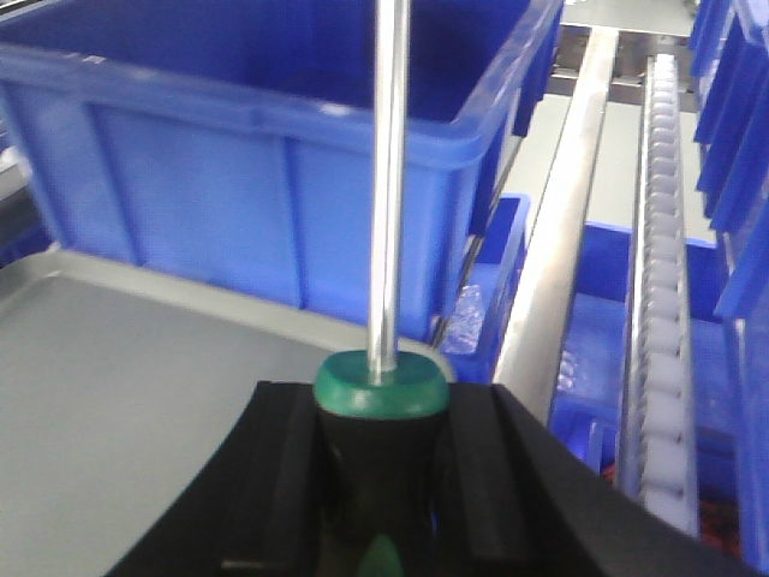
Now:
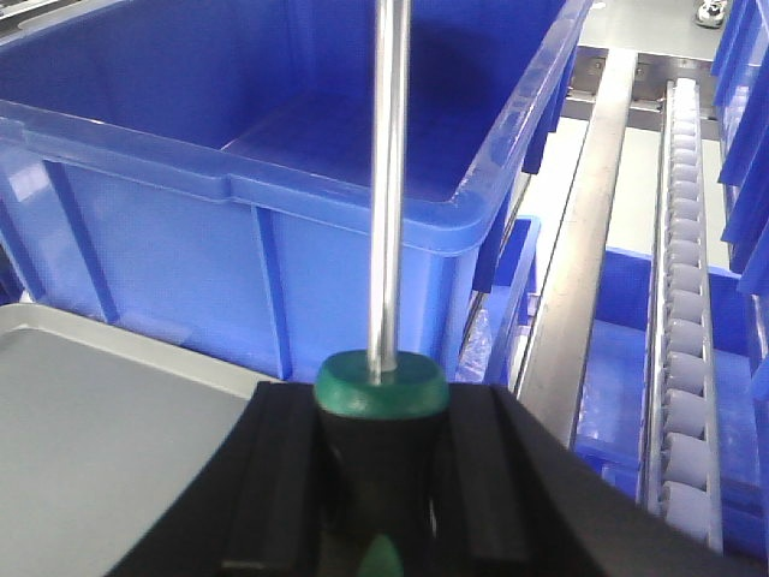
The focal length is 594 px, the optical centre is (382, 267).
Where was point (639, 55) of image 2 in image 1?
[620, 33]
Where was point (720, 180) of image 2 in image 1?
[695, 141]
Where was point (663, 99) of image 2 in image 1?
[644, 74]
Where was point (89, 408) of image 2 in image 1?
[123, 336]
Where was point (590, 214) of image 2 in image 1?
[575, 169]
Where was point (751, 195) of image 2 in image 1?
[722, 146]
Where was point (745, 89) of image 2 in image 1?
[717, 61]
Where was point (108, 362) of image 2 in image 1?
[138, 299]
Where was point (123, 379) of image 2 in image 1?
[152, 313]
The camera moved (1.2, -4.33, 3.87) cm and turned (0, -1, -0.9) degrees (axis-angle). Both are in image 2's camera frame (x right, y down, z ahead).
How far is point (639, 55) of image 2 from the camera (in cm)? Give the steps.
Match in image 1: (620, 33)
Lens distortion: small
Without the rotation = (620, 33) rotated by (0, 1, 0.9) degrees = (636, 35)
Shift in y = 35 − 55 = -20 px
Pixels from centre = 35 − 267 = -232 px
Depth = (focal length × move down − pixels from centre × move ahead) / shift = (594 × (-4.33) − (-232) × 3.87) / (-20) = (-2572.02 − (-897.84)) / (-20) = -1674.18 / (-20) = 83.7 cm
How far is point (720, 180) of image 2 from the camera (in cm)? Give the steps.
Match in image 1: (695, 141)
Lens distortion: small
Without the rotation = (695, 141) rotated by (0, 1, 0.9) degrees = (710, 145)
Shift in y = 145 − 180 = -35 px
Pixels from centre = 145 − 267 = -122 px
Depth = (focal length × move down − pixels from centre × move ahead) / shift = (594 × (-4.33) − (-122) × 3.87) / (-35) = (-2572.02 − (-472.14)) / (-35) = -2099.88 / (-35) = 60.0 cm
